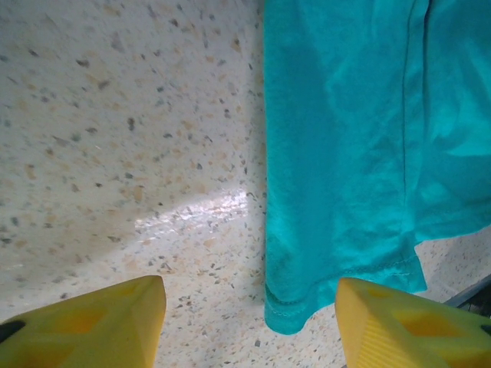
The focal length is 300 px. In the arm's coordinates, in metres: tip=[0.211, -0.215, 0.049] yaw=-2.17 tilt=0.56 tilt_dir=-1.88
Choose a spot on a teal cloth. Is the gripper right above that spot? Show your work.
Teal cloth: at (377, 87)
Going straight down, the gripper lands at: (201, 240)
Offset right in the image: about 0.089 m
Offset up in the image: about 0.061 m
Image right, in the arm's axes = (cos(yaw), sin(yaw)) = (cos(-2.17), sin(-2.17)) = (-0.564, -0.826)
Image up, in the arm's axes = (-sin(yaw), cos(yaw)) = (0.826, -0.564)
Move = offset right * image right + offset up * image up = 0.089 * (-0.564, -0.826) + 0.061 * (0.826, -0.564) = (0.000, -0.108) m
Goal = tip + move = (0.211, -0.215) + (0.000, -0.108) = (0.211, -0.323) m
Length of the move = sqrt(0.000^2 + (-0.108)^2) = 0.108 m
Lined up (within 0.02 m)? 0.108 >= 0.02, so no
